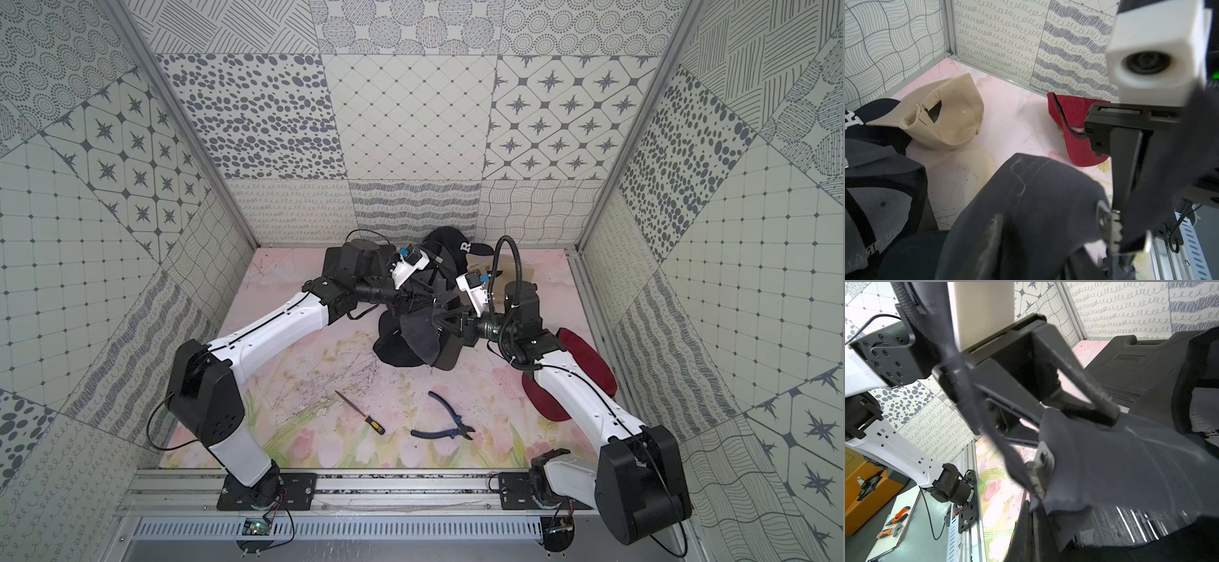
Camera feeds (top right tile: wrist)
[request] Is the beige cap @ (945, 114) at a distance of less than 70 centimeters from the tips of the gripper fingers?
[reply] yes
